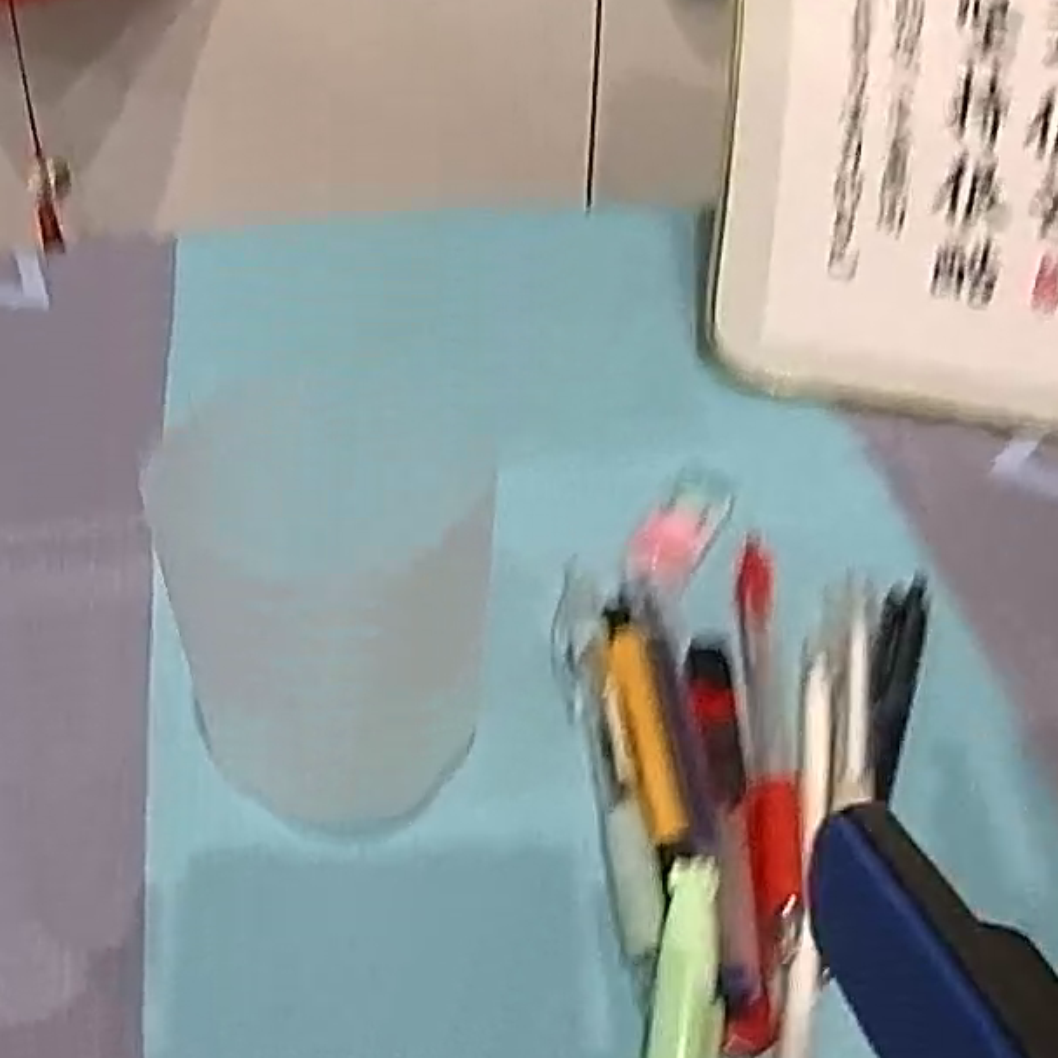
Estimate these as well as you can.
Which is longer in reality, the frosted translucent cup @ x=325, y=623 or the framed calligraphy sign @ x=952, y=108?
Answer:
The framed calligraphy sign
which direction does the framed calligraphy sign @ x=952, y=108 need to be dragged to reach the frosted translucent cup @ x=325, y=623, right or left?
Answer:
Left
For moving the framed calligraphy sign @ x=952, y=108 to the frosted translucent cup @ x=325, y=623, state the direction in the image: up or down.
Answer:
Down
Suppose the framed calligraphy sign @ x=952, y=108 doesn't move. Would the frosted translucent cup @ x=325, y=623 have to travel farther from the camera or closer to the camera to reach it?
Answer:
Farther
